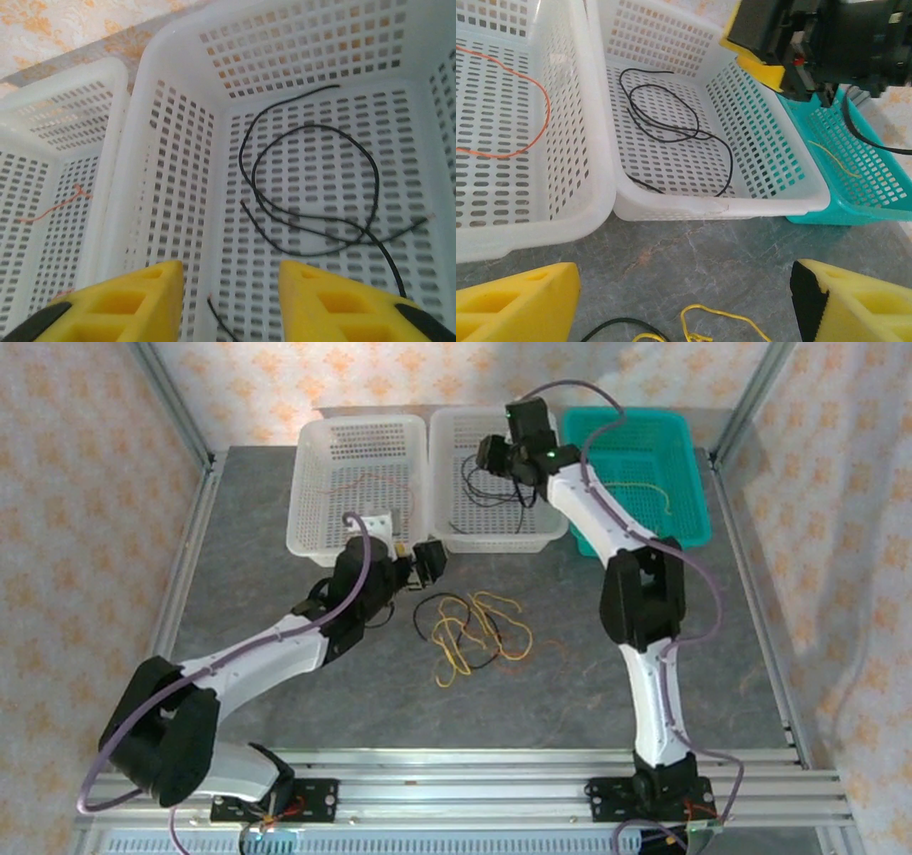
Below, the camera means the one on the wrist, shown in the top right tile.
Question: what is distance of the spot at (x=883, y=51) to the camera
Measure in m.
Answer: 0.181 meters

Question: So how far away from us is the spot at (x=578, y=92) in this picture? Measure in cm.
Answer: 24.2 centimeters

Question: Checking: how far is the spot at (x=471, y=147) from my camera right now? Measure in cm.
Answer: 25.9 centimeters

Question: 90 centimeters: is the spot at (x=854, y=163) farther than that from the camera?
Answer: no

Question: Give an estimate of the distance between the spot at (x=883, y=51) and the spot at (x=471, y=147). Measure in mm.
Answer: 342 millimeters

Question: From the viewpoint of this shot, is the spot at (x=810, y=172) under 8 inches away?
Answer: no

